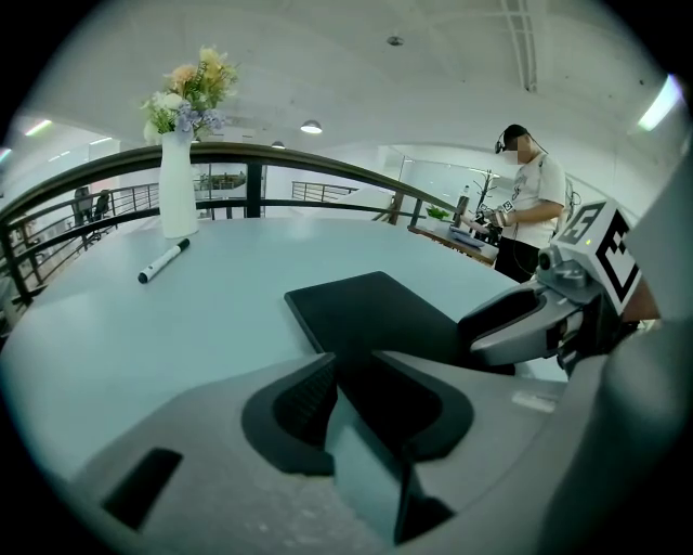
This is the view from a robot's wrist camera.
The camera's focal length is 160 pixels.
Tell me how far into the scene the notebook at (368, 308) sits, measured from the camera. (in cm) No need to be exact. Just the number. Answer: 15
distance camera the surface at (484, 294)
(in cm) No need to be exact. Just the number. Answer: 30
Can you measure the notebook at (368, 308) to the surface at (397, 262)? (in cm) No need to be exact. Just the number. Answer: 23
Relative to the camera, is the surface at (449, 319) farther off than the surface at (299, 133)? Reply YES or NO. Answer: NO
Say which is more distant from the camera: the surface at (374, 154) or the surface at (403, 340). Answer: surface at (374, 154)
